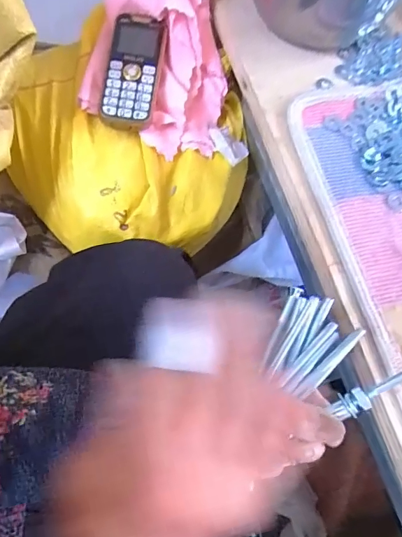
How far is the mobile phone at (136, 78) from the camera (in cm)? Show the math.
Edges: (142, 15), (123, 127)
True size parallel to the image plane ≈ 12.7 cm
Size in the image = √((142 − 123)² + (127 − 15)²) = 114 px
Focal length ≈ 400 px
Distance from the camera = focal length × true size ÷ size in the image = 400 × 12.7 ÷ 114 = 44.6 cm
